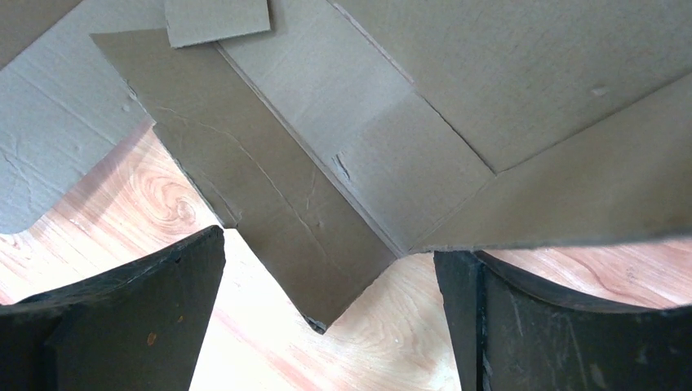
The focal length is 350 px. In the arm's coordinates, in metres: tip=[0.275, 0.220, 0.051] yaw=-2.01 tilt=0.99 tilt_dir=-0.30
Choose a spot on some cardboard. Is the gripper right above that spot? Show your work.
Cardboard: pixel (207, 20)
Going straight down, the gripper lands at: (336, 234)
Error right in the image ≈ -0.072 m
Error up in the image ≈ 0.116 m
Image right, in the arm's axes = (cos(yaw), sin(yaw)) = (cos(-2.01), sin(-2.01)) = (-0.425, -0.905)
Image up, in the arm's axes = (-sin(yaw), cos(yaw)) = (0.905, -0.425)
Move = error right * image right + error up * image up = -0.072 * (-0.425, -0.905) + 0.116 * (0.905, -0.425) = (0.136, 0.016) m
Goal = tip + move = (0.275, 0.220) + (0.136, 0.016) = (0.411, 0.236) m
Distance to move = sqrt(0.136^2 + 0.016^2) = 0.137 m
Lined up (within 0.02 m)? 0.137 >= 0.02, so no
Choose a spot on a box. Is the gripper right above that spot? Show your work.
Box: pixel (392, 129)
Going straight down, the gripper lands at: (336, 234)
Error right in the image ≈ 0.026 m
Error up in the image ≈ 0.052 m
Image right, in the arm's axes = (cos(yaw), sin(yaw)) = (cos(-2.01), sin(-2.01)) = (-0.425, -0.905)
Image up, in the arm's axes = (-sin(yaw), cos(yaw)) = (0.905, -0.425)
Move = error right * image right + error up * image up = 0.026 * (-0.425, -0.905) + 0.052 * (0.905, -0.425) = (0.036, -0.046) m
Goal = tip + move = (0.275, 0.220) + (0.036, -0.046) = (0.311, 0.174) m
Distance to move = sqrt(0.036^2 + (-0.046)^2) = 0.058 m
Lined up (within 0.02 m)? 0.058 >= 0.02, so no
